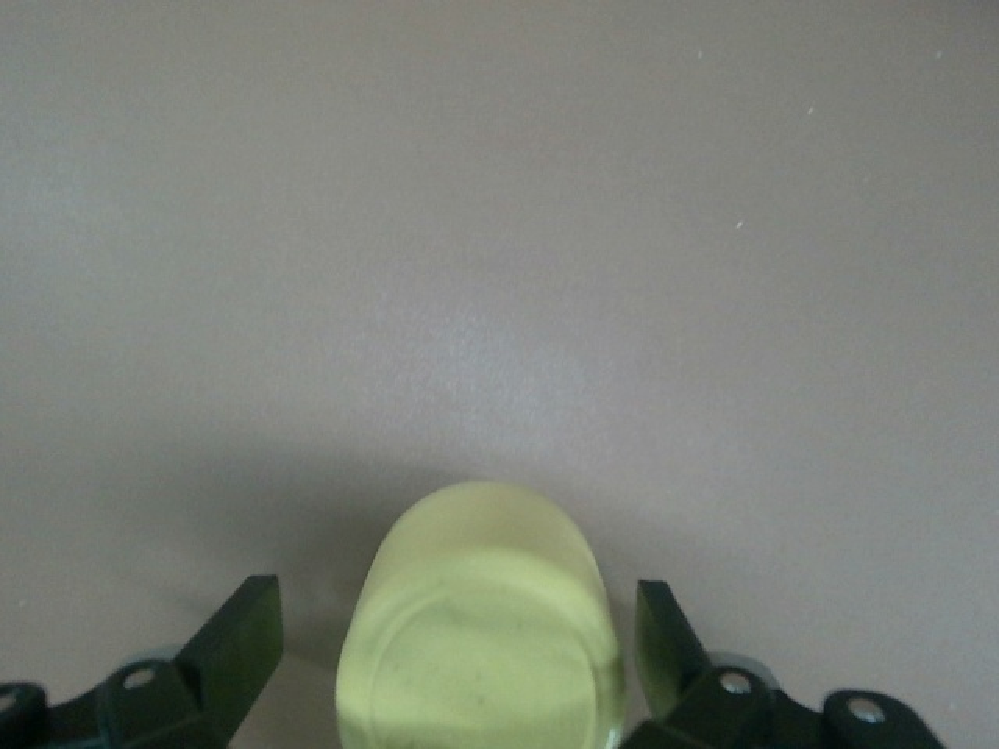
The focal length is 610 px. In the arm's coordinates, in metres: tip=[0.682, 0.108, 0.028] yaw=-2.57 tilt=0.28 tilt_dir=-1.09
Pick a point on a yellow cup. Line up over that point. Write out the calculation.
Yellow cup: pixel (481, 617)
Where the gripper would land: (463, 596)
Gap right in the image ≈ 0.005 m
Gap up in the image ≈ 0.006 m (as if seen from straight overhead; perspective puts the point's pixel below the landing spot)
Image right, in the arm's axes = (cos(yaw), sin(yaw)) = (cos(-2.57), sin(-2.57)) = (-0.841, -0.541)
Image up, in the arm's axes = (-sin(yaw), cos(yaw)) = (0.541, -0.841)
Move = gap right * image right + gap up * image up = 0.005 * (-0.841, -0.541) + 0.006 * (0.541, -0.841) = (-0.001, -0.008) m
Target = tip + move = (0.682, 0.108) + (-0.001, -0.008) = (0.681, 0.100) m
Distance to move = sqrt((-0.001)^2 + (-0.008)^2) = 0.008 m
Lined up already (within 0.02 m)? 0.008 < 0.02, so yes
